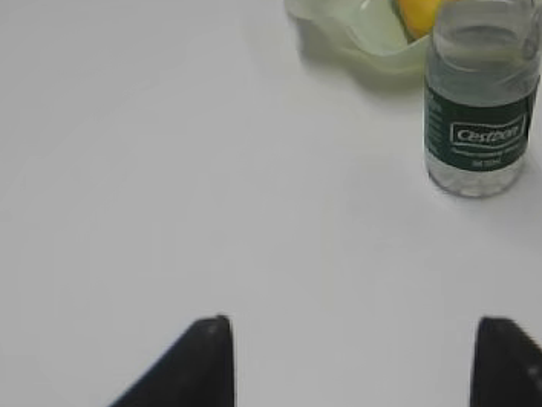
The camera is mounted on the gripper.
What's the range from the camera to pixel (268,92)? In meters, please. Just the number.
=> 0.541
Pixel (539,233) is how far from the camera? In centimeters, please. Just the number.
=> 43.0
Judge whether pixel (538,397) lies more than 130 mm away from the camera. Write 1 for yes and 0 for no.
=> 0
